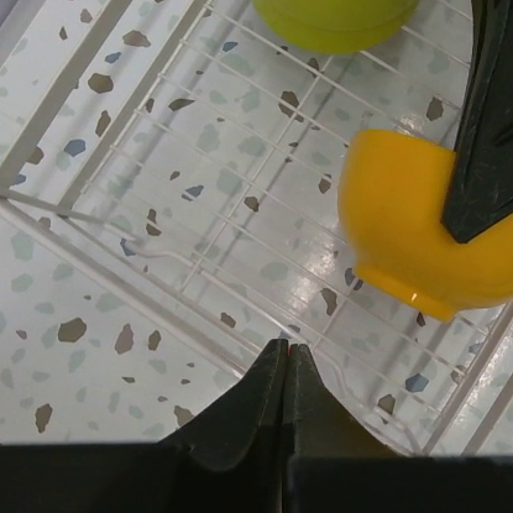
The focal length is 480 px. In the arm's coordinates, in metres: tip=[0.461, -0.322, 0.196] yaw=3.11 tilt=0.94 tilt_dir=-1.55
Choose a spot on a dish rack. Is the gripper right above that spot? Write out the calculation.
Dish rack: at (197, 211)
Where the gripper would land: (317, 334)
Offset right in the image ≈ -0.084 m
Offset up in the image ≈ 0.083 m
Image right, in the arm's axes = (cos(yaw), sin(yaw)) = (cos(3.11), sin(3.11)) = (-1.000, 0.032)
Image up, in the arm's axes = (-sin(yaw), cos(yaw)) = (-0.032, -1.000)
Move = offset right × image right + offset up × image up = -0.084 × (-1.000, 0.032) + 0.083 × (-0.032, -1.000) = (0.081, -0.086) m
Goal = tip + move = (0.461, -0.322) + (0.081, -0.086) = (0.542, -0.408) m
Length of the move = √(0.081² + (-0.086)²) = 0.118 m
Lined up (within 0.02 m)? 0.118 ≥ 0.02, so no
